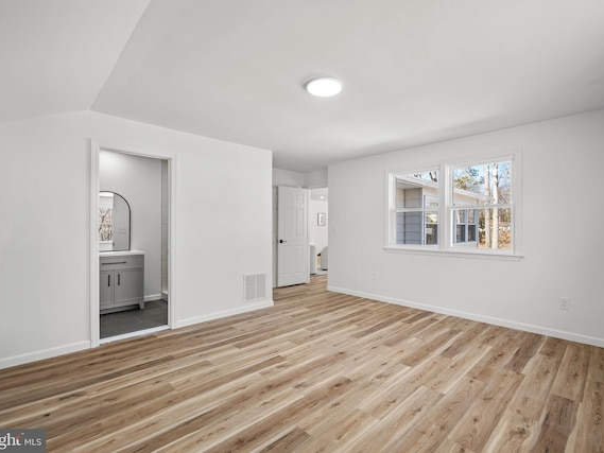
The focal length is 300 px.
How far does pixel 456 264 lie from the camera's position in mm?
4250

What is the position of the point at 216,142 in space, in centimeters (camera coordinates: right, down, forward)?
(-121, -118, 430)

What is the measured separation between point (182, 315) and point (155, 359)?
1.00 m

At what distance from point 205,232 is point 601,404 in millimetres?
4238

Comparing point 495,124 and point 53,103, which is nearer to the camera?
point 53,103

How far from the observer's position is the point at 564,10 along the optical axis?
168cm

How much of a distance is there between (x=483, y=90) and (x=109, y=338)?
15.2 ft

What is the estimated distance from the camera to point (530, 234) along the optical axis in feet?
11.8

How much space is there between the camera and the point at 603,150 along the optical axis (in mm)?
3118

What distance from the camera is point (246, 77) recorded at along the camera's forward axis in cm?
253

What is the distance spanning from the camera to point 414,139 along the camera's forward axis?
14.1ft

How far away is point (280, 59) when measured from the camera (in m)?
2.26

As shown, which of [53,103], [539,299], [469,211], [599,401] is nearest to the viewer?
[599,401]

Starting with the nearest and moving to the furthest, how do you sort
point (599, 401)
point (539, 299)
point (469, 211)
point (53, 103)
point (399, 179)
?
1. point (599, 401)
2. point (53, 103)
3. point (539, 299)
4. point (469, 211)
5. point (399, 179)

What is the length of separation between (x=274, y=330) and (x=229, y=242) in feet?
4.77

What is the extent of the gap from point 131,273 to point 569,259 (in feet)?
19.4

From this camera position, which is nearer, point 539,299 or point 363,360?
point 363,360

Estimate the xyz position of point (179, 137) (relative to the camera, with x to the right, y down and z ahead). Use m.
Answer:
(-1.57, -1.15, 3.96)

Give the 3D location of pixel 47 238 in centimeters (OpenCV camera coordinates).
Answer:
(-249, 11, 305)

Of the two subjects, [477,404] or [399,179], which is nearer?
[477,404]

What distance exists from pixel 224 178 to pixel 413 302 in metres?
3.46

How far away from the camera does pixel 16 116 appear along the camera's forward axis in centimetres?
277

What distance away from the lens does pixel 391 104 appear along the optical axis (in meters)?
3.05
